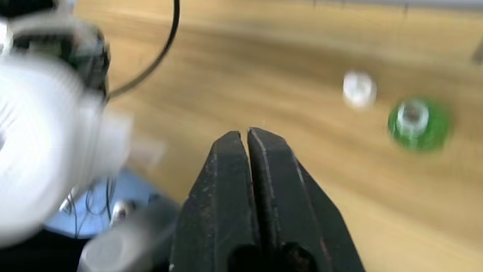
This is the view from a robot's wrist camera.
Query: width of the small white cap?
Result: approx. 3.1 cm
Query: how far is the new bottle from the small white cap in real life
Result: approx. 6.4 cm
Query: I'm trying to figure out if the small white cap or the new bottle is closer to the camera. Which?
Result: the new bottle
